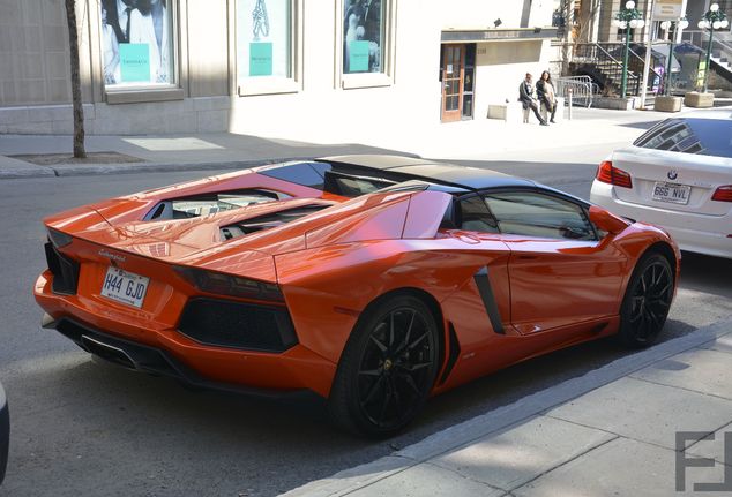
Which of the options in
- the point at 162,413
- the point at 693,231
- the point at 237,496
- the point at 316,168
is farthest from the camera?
the point at 693,231

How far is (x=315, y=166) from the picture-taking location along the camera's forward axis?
6.00 m

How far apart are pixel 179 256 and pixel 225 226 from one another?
51cm

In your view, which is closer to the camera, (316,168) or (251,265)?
(251,265)

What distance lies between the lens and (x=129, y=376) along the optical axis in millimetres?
5425

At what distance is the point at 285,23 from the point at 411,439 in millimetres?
19917

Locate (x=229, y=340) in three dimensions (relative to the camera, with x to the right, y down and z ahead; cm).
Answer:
(-64, 43, 429)

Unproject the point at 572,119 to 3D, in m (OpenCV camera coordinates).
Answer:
(7.07, -4.43, 31.57)

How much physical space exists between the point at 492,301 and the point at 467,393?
2.51 feet

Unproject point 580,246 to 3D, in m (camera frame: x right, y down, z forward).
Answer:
(1.36, -0.01, 5.87)

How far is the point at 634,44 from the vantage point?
42100 mm

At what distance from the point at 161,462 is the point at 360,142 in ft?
60.9

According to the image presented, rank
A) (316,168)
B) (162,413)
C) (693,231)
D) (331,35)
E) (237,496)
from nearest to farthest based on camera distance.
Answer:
(237,496) → (162,413) → (316,168) → (693,231) → (331,35)

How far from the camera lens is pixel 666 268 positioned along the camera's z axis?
6625mm

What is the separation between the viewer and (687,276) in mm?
9156

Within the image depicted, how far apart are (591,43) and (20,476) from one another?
41.4 metres

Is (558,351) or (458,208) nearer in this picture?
(458,208)

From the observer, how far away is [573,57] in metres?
42.7

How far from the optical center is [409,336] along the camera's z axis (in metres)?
4.65

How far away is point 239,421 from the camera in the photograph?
4.93m

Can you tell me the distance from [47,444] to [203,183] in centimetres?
195

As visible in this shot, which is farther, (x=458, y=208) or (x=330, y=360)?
(x=458, y=208)

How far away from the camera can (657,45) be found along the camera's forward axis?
44381 mm
